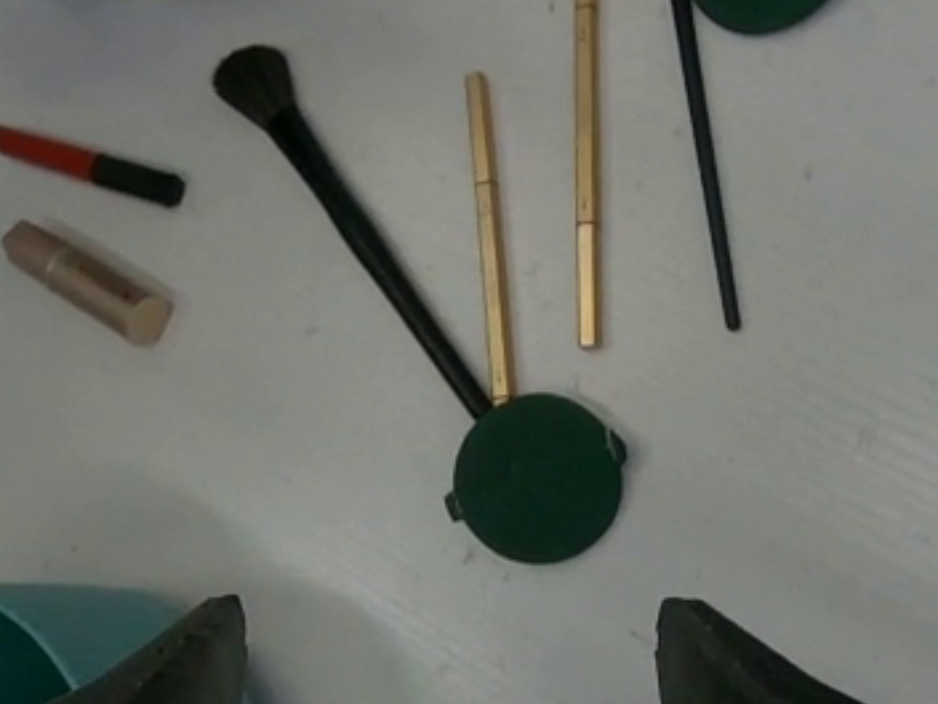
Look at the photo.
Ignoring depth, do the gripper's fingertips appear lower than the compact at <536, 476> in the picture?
yes
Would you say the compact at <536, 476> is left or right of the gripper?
right
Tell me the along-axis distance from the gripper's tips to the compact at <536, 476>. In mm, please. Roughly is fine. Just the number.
132
